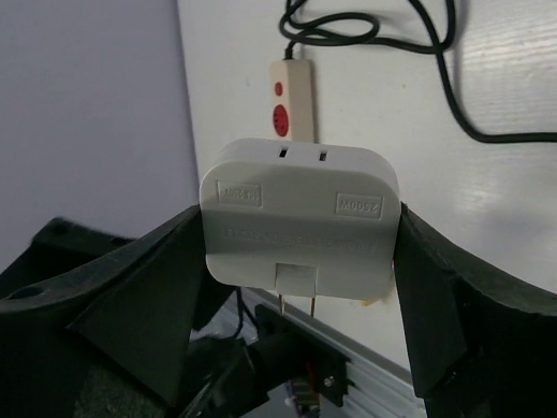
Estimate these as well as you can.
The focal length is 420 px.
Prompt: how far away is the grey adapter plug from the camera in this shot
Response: It's 134 mm away.

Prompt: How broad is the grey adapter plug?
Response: My estimate is 63 mm.

